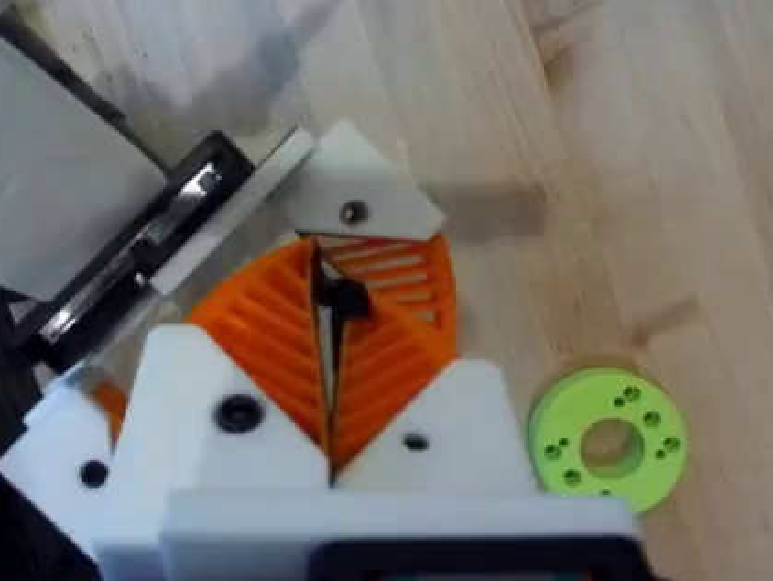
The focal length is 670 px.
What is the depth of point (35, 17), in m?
0.407
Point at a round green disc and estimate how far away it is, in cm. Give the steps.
Position in the image: (599, 394)
Opposite edges: (529, 418), (685, 452)
Span in pixels = sqrt((685 - 529)^2 + (452 - 418)^2) = 160 px
Actual span ≈ 9.0 cm
Depth = focal length * actual span / span in pixels = 670 * 9.0 / 160 = 37.7 cm
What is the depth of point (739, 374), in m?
0.404
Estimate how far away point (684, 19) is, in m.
0.390
